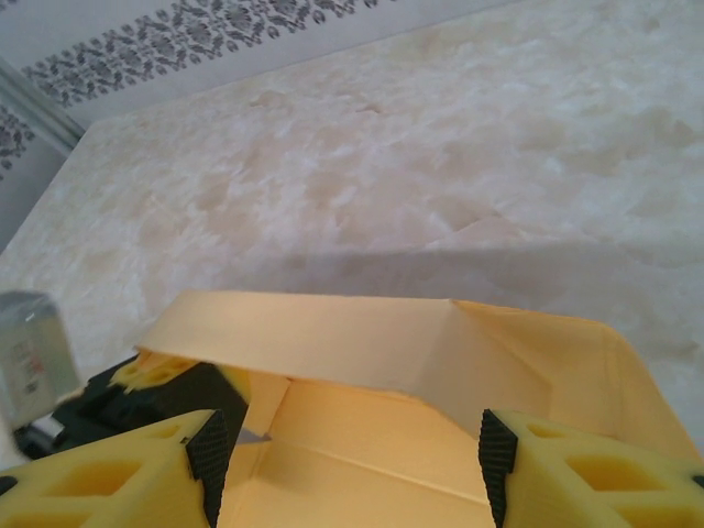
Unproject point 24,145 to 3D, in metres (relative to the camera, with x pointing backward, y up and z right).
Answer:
(-0.646, 0.186, -0.495)

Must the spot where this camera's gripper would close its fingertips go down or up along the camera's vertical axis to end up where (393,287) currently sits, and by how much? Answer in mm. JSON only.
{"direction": "up", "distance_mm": 23}

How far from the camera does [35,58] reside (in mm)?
589

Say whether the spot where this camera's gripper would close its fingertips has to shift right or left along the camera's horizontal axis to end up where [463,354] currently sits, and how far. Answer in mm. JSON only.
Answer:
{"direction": "right", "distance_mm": 34}

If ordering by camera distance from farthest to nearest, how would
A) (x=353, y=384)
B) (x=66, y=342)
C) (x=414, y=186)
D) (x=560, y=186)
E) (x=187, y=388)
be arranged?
1. (x=414, y=186)
2. (x=560, y=186)
3. (x=187, y=388)
4. (x=66, y=342)
5. (x=353, y=384)

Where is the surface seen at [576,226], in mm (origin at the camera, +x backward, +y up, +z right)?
(-262, 26, 137)

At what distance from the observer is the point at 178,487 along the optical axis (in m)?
0.071

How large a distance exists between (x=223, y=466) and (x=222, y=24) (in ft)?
1.712

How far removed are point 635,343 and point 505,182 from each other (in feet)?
0.442

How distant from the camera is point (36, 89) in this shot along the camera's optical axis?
24.97 inches

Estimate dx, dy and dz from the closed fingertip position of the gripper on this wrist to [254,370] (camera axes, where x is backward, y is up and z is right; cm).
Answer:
(-5.9, 0.0, -3.5)

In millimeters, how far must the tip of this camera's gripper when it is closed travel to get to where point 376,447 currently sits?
159

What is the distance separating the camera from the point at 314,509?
0.235 meters

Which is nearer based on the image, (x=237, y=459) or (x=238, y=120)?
(x=237, y=459)

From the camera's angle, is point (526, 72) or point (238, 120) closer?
point (526, 72)

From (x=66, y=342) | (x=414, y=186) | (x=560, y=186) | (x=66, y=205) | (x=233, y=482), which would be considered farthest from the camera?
(x=66, y=205)

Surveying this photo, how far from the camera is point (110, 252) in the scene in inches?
18.02

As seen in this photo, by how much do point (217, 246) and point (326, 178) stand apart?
11.6 centimetres

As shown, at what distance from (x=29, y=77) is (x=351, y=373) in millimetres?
743

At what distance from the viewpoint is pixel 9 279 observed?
0.520 meters

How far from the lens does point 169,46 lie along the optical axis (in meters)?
0.526

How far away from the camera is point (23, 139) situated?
2.117 feet

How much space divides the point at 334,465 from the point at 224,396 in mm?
76

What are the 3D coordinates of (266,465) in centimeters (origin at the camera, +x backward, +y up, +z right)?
(-26.0, -11.9, -5.2)

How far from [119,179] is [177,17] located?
0.673 feet

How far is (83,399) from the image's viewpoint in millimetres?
192

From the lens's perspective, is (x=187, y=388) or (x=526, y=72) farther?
(x=526, y=72)
